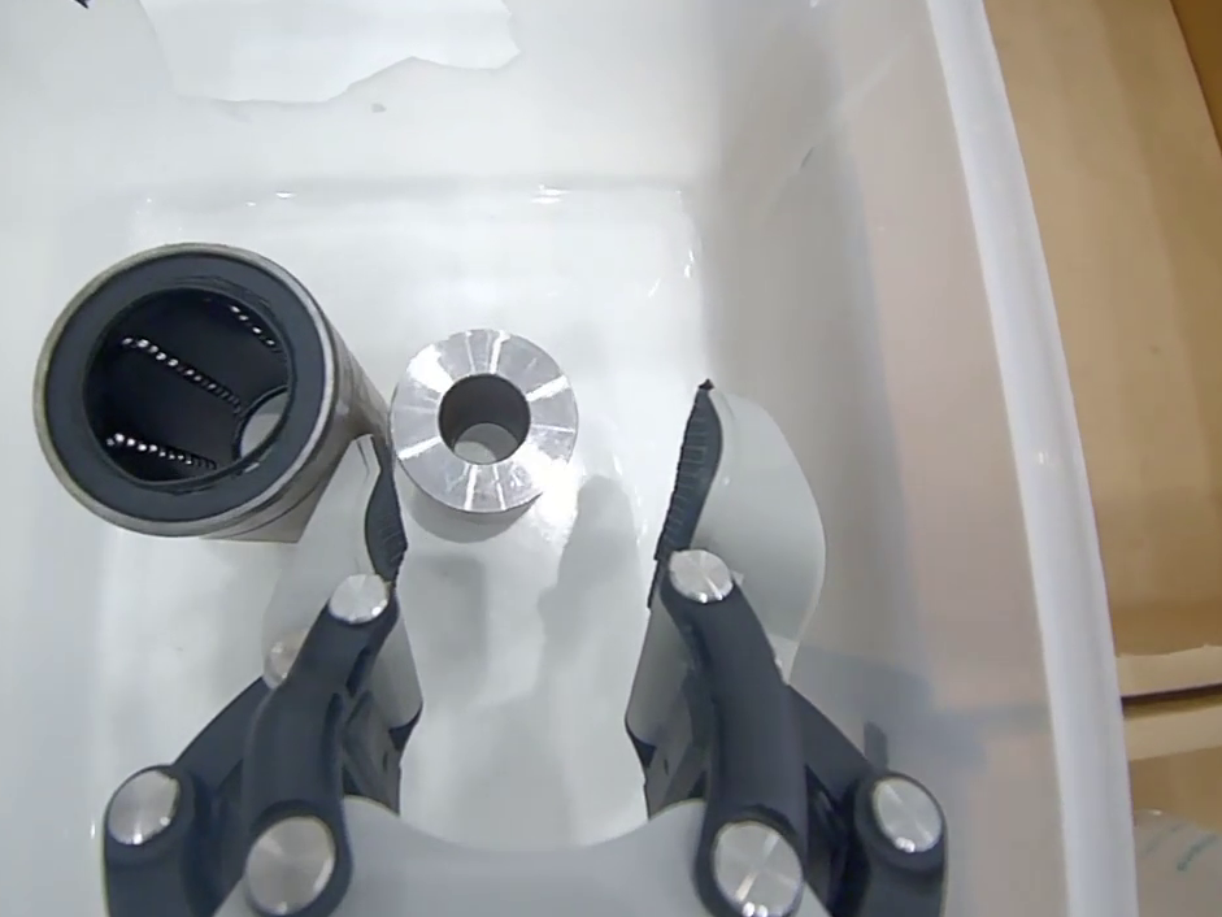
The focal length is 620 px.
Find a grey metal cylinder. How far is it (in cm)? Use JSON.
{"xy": [200, 400], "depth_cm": 13.8}
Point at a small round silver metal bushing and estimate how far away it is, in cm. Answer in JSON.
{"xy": [483, 420], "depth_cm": 14.6}
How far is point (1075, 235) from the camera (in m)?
0.199
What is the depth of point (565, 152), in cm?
17.6
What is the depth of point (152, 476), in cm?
10.9
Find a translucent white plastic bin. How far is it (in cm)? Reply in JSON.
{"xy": [743, 157], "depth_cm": 16.3}
